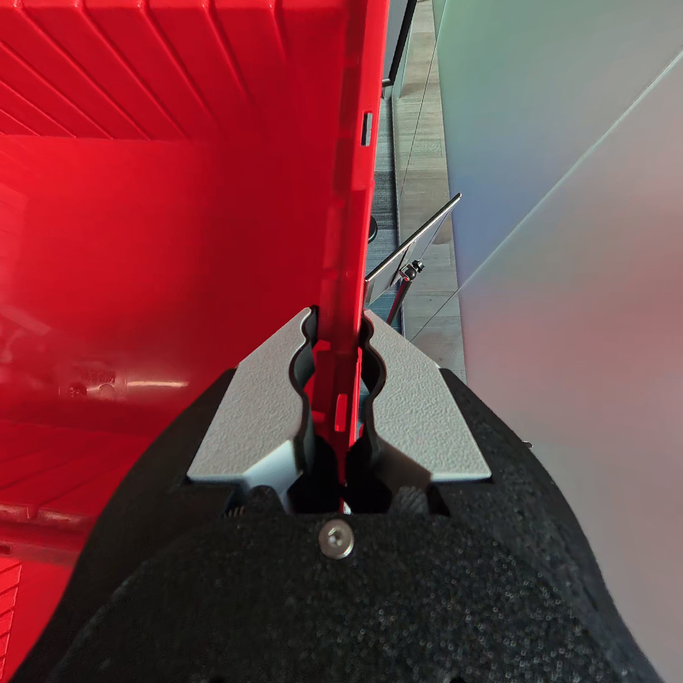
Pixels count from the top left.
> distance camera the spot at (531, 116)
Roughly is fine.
About 20 inches
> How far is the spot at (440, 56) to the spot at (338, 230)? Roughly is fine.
About 51 inches
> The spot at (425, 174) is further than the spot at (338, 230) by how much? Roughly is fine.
About 73 inches
